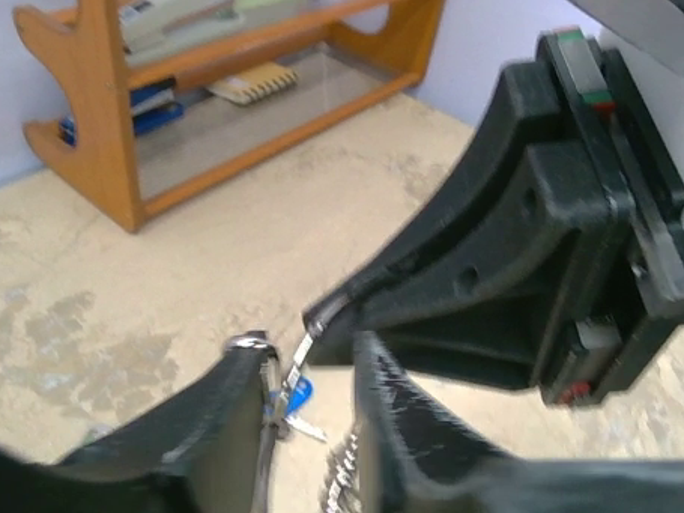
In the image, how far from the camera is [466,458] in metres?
0.073

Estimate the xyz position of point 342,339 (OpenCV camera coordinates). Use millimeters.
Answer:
(0, 28, 198)

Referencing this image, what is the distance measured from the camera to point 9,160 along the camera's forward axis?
24.18 inches

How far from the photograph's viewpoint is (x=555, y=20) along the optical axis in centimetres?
68.1

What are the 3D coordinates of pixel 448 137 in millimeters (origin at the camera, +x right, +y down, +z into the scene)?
(135, -151, 739)

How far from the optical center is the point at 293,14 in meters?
0.608

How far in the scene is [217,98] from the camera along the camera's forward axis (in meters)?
0.748

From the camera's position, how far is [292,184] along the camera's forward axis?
0.636 m

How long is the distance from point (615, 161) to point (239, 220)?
19.23 inches

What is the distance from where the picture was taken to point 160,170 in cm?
63.1

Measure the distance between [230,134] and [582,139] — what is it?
1.980ft

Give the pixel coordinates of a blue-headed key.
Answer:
[295,396]

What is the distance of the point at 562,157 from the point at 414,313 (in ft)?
0.216

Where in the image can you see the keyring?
(265, 479)

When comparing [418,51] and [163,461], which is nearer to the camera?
[163,461]

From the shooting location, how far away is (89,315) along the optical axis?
48.4 cm

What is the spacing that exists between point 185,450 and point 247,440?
0.032 meters

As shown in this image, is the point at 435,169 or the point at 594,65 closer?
the point at 594,65

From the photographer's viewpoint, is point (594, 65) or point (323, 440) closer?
point (594, 65)
